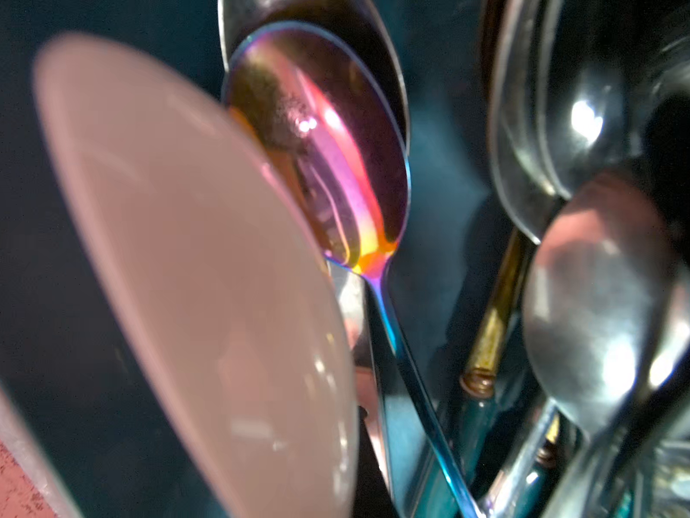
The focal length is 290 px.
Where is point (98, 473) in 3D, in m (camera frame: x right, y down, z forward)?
(-0.052, 0.043, 0.060)

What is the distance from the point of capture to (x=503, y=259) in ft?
0.23

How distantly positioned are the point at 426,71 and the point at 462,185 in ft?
0.09

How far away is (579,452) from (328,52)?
0.10 m

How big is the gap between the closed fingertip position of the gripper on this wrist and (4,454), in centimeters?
56.1

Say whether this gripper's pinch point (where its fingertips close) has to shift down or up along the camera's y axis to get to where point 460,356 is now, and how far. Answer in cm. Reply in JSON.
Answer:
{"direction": "up", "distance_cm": 2.4}

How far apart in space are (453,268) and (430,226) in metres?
0.01

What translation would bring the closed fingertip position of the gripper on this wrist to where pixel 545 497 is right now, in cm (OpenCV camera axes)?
(5.5, 0.9, -1.8)

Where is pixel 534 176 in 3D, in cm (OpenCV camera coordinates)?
(3.5, -1.4, 5.4)

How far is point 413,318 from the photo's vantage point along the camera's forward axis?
0.284ft

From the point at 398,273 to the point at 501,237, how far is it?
27 millimetres

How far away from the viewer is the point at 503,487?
0.08 metres

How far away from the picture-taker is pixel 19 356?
50 mm

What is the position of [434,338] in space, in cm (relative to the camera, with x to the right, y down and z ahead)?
(2.6, 2.2, 8.6)

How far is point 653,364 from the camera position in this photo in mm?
53

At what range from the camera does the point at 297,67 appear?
6.3 cm

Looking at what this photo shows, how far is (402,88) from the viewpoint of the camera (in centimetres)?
6.5

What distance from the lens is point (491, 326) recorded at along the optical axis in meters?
0.07

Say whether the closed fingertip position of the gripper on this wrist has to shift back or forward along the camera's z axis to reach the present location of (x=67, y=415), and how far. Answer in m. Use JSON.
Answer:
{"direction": "back", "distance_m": 0.040}

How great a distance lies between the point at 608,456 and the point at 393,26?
98 mm

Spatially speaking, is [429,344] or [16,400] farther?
[429,344]

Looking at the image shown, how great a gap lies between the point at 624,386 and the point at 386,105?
2.71 inches

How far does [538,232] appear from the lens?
58 mm

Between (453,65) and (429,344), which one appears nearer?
(453,65)

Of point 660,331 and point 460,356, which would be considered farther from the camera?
point 460,356
